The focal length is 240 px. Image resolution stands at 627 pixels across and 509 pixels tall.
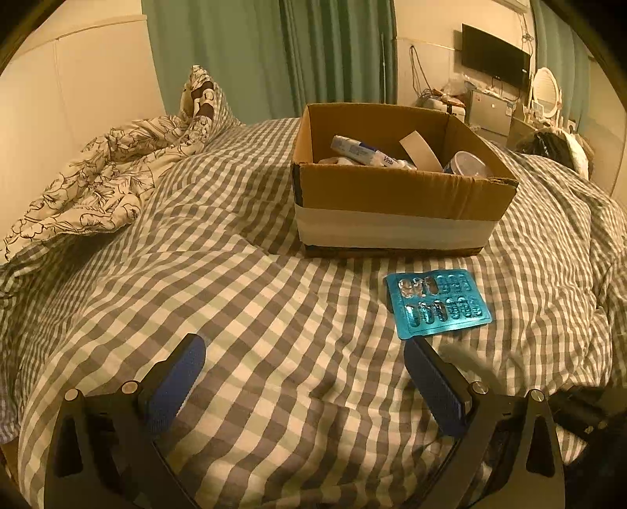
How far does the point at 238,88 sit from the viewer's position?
95.2 centimetres

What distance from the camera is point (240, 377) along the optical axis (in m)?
0.112

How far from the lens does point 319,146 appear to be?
1.053ft

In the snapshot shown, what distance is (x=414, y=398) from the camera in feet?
0.479

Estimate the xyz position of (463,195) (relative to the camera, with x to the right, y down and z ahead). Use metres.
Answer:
(0.133, -0.061, 0.164)

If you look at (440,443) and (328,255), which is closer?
(440,443)

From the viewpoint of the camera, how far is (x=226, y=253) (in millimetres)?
187

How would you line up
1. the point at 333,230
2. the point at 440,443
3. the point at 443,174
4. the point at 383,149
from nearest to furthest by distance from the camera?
the point at 440,443, the point at 443,174, the point at 333,230, the point at 383,149

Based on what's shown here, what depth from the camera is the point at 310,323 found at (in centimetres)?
16.6

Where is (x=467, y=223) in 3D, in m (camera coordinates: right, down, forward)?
(0.155, -0.042, 0.188)

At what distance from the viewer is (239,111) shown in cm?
101.3

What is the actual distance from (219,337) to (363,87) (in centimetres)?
228.3

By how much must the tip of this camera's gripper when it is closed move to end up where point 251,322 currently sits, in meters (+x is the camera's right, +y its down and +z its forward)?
(-0.031, -0.002, 0.008)

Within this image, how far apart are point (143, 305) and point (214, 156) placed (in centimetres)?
31.5

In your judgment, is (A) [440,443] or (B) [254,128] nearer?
(A) [440,443]

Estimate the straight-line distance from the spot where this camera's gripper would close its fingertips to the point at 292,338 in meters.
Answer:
0.021

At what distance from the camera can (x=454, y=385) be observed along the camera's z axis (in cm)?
6.4

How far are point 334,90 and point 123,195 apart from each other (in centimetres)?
206.1

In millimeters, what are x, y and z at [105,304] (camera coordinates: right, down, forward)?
(-128, 23, 115)

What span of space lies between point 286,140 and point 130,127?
369 millimetres

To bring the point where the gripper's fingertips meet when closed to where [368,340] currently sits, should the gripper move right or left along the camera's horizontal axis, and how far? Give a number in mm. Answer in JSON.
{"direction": "right", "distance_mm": 52}

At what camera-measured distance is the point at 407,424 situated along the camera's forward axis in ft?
0.437

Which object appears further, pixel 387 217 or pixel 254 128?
pixel 254 128

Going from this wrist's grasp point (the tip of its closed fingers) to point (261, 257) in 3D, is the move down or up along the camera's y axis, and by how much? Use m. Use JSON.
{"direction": "up", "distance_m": 0.044}

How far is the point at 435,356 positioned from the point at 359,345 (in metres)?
0.099

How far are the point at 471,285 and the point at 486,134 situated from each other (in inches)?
75.04

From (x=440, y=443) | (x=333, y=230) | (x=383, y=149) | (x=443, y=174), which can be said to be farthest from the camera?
(x=383, y=149)
